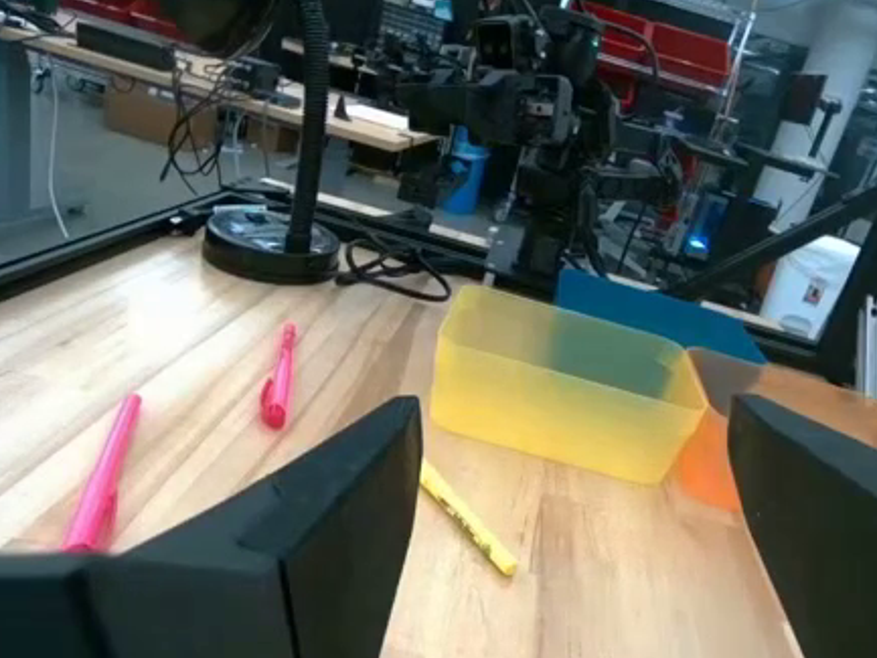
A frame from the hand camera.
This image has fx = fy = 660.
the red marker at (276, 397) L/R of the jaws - left
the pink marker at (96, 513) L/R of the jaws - left
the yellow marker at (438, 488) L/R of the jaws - left
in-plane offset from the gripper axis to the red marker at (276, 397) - left by 16.5 centimetres / down by 13.3 centimetres
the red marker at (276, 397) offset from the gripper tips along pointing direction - 27.1 centimetres
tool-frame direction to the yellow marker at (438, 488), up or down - down
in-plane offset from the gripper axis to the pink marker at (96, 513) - left by 20.1 centimetres / down by 12.7 centimetres
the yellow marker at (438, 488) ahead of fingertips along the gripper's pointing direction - 22.3 centimetres
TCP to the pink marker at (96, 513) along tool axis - 14.6 centimetres
